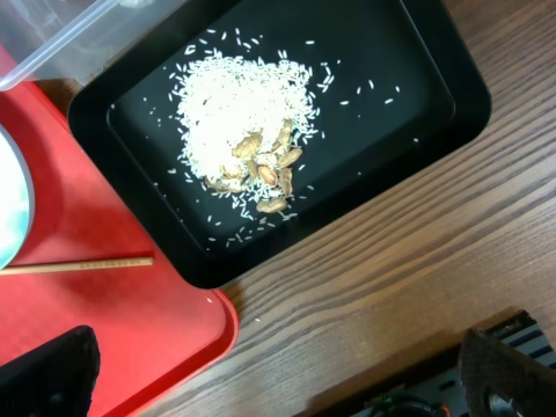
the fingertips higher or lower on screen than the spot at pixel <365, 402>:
higher
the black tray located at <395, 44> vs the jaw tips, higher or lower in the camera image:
higher
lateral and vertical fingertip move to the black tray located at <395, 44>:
8.7cm to the right, 6.6cm up
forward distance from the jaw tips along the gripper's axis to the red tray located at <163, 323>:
22.1cm
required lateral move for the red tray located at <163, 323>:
left
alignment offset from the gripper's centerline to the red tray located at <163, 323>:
11.6cm to the left, 19.1cm down
